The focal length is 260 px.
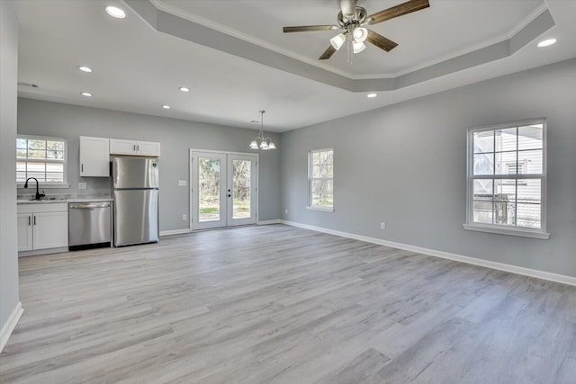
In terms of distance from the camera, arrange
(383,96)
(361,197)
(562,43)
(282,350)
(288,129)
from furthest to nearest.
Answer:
(288,129) > (361,197) > (383,96) > (562,43) > (282,350)

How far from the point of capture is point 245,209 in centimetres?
742

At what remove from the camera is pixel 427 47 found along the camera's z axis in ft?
11.0

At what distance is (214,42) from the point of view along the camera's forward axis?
9.62 ft

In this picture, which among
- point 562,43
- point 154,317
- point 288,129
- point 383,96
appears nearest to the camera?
point 154,317

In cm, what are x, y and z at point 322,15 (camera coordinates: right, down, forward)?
(36, -182, 273)

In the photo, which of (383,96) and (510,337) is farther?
(383,96)

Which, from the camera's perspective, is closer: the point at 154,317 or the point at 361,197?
the point at 154,317

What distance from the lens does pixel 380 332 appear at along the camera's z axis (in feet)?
7.20

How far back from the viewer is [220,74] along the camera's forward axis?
3.61 meters

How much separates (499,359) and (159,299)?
9.79ft

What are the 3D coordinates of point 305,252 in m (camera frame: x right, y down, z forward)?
(0.31, 1.07, 4.67)

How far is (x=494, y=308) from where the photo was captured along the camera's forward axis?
2.61 m

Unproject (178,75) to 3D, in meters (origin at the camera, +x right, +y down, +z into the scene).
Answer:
(-1.51, -1.62, 3.66)

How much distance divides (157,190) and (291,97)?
3.26m

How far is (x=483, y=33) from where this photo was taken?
3.04 m

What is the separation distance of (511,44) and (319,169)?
14.1 feet

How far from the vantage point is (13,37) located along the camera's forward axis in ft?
7.42

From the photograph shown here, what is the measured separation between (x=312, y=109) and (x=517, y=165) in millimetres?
3428

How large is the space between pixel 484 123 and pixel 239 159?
5.40m

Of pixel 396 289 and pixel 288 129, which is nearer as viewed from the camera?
pixel 396 289

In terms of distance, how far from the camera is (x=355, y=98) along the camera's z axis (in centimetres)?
467

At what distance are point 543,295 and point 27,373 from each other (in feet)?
15.2
